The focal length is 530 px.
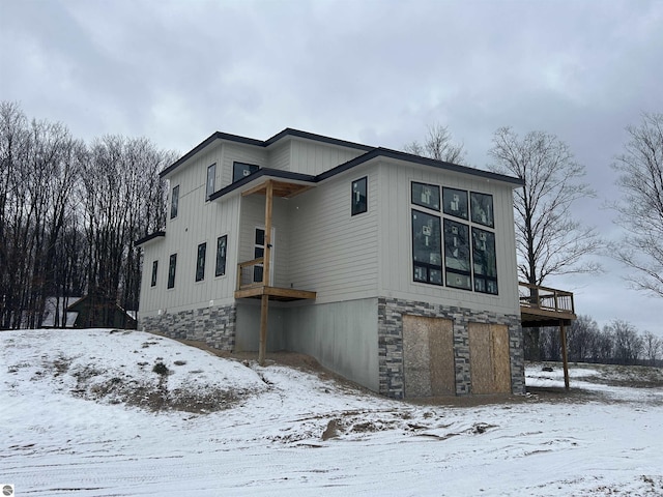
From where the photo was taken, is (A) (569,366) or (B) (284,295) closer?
(B) (284,295)

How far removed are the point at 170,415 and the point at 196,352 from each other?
395 centimetres

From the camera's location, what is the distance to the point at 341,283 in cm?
1495

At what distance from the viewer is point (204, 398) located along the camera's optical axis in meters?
11.1

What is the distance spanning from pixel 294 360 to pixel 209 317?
3632mm

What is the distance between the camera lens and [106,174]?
31.6 metres

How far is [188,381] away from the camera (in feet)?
38.7

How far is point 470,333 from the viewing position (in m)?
15.6

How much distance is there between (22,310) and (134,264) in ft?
23.0

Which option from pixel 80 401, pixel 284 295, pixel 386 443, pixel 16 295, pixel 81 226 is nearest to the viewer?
pixel 386 443

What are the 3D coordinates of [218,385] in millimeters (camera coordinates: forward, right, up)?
(11758, -2502, -3027)

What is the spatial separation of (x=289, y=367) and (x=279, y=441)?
5845mm

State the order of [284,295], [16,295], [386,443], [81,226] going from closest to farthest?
[386,443] → [284,295] → [16,295] → [81,226]

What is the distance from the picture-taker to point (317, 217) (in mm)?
16406

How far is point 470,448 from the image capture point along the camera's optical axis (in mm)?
7734

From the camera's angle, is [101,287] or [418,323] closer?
[418,323]

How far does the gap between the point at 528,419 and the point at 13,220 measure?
1055 inches

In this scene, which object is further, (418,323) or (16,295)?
(16,295)

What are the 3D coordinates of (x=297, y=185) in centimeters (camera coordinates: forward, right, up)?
(1628, -103, 191)

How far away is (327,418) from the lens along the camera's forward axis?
9.87m

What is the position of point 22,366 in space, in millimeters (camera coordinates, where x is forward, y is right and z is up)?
(11945, -6928, -2634)

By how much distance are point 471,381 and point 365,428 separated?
706 cm

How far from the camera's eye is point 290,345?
16.8 m
